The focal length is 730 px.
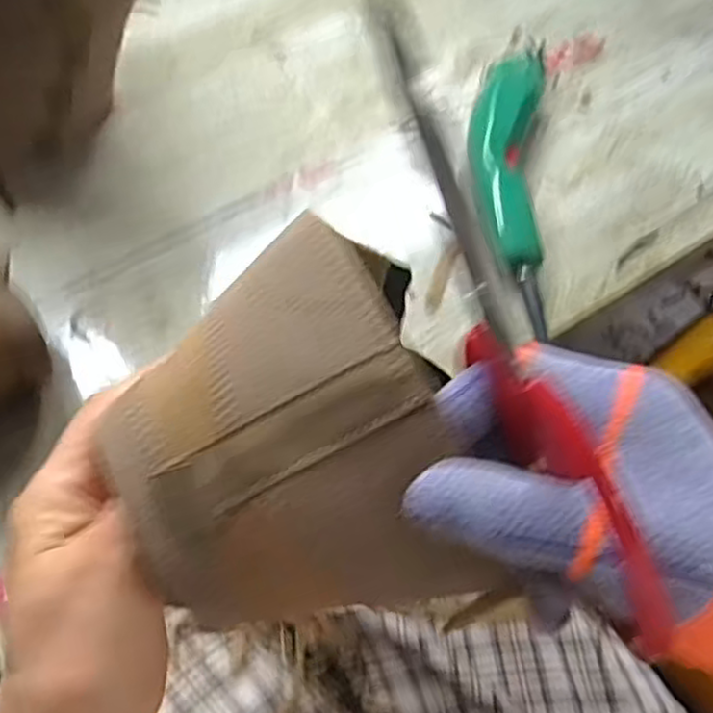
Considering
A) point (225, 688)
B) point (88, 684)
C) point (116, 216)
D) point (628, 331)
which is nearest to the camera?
point (88, 684)

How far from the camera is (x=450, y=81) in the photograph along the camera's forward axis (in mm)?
663

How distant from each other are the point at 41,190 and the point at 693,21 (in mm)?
621

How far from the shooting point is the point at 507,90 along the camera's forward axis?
0.591m

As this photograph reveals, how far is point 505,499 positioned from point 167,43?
0.601 meters

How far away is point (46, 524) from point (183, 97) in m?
0.488

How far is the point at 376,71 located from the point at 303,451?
53.0cm

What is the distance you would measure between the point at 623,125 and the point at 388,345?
1.704ft

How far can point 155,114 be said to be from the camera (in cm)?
61.5

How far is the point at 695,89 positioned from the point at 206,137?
0.442 metres

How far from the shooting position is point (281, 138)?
611 mm

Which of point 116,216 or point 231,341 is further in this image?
point 116,216

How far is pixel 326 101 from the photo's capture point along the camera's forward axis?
2.090 ft

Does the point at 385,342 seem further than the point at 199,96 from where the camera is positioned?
No

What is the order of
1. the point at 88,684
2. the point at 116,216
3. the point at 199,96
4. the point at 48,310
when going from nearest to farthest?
the point at 88,684, the point at 48,310, the point at 116,216, the point at 199,96

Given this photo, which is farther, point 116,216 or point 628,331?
point 628,331

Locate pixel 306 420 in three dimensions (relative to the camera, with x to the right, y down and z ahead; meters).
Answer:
(-0.015, 0.019, 0.215)

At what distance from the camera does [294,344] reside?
0.221 meters

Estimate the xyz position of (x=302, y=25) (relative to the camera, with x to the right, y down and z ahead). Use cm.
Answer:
(-5.1, -30.9, 68.6)

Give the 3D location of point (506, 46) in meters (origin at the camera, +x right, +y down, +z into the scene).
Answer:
(0.140, -0.289, 0.688)

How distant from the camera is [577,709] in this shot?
1.439 ft

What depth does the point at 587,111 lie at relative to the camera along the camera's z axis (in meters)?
0.650

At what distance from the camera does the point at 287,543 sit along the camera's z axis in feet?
0.719
